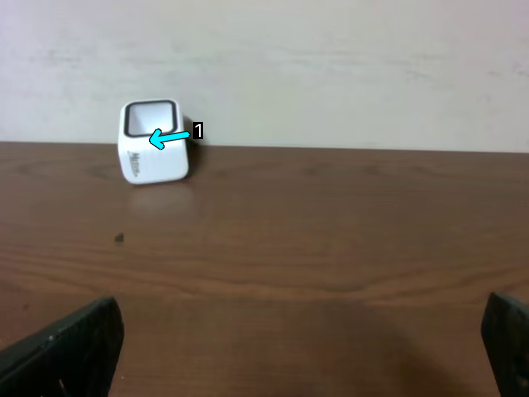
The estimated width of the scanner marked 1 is 8.4 centimeters.
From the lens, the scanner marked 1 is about 47.4 centimeters away.
